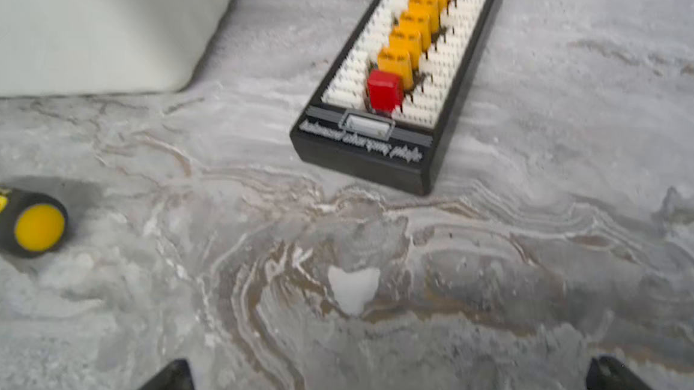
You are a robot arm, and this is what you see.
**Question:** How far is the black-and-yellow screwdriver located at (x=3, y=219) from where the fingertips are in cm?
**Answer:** approximately 17.6cm

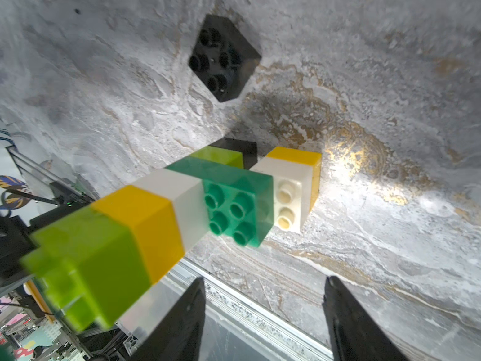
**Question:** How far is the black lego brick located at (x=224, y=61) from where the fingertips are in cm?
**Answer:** approximately 11.5cm

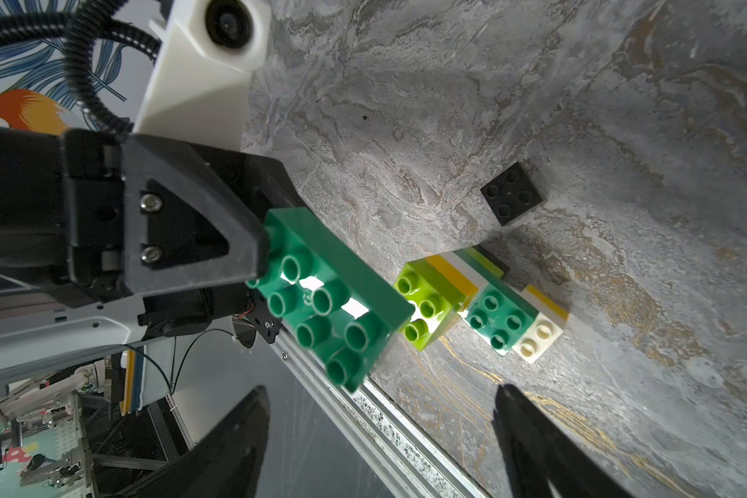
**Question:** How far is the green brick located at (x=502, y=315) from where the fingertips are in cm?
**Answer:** approximately 10.8cm

